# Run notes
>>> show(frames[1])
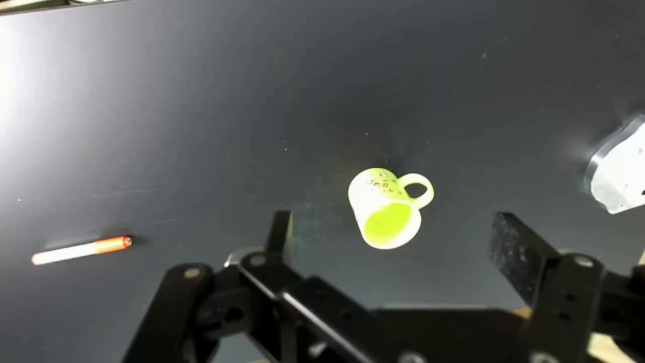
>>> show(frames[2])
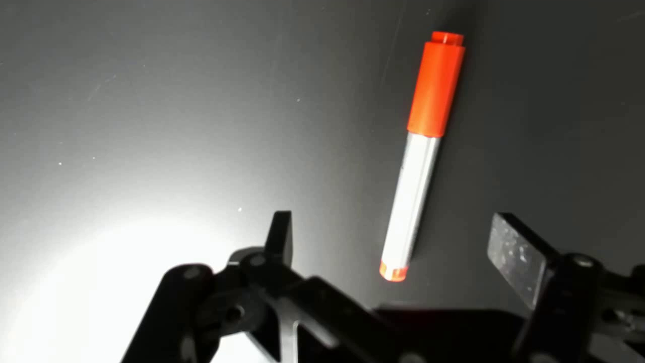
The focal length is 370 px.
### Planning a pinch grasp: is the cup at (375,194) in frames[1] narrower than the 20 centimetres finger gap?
Yes

